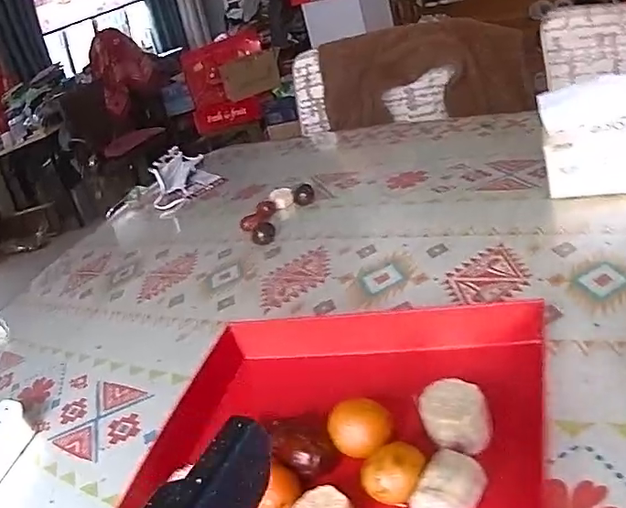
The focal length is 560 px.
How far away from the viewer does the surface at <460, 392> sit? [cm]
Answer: 28.5
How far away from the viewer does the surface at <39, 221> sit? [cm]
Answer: 385.9
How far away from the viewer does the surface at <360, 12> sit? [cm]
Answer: 258.9
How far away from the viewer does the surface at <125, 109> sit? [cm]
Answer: 356.5
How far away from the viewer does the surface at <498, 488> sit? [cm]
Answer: 25.6
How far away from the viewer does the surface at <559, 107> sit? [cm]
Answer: 48.4
